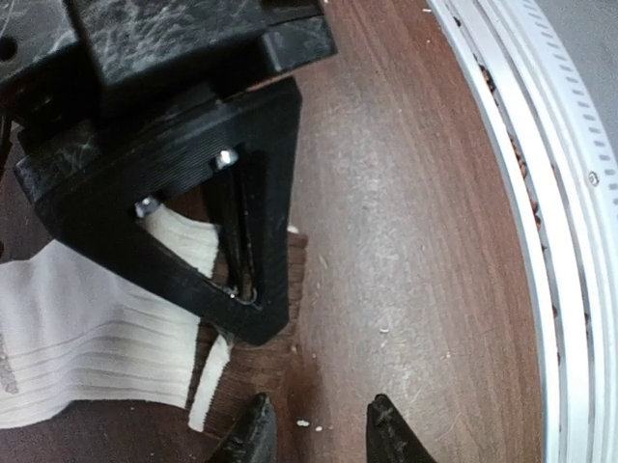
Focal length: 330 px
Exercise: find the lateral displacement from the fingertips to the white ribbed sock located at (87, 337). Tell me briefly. I'd say 9.8 centimeters left.
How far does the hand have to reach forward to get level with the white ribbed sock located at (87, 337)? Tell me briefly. Close to 1.9 centimeters.
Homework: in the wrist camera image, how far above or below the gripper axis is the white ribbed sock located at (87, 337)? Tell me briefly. 0.5 centimeters up in the tool frame.
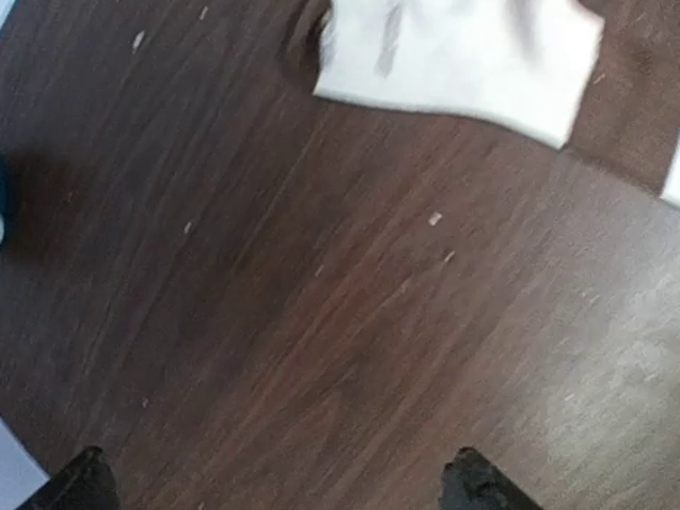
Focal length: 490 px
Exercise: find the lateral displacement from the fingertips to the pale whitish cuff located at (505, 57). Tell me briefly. I'd say 12.3 centimeters right.
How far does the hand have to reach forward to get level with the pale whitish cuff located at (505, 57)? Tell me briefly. Close to 19.1 centimeters.
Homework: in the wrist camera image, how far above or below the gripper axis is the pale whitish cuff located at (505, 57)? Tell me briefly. 7.2 centimeters up in the tool frame.
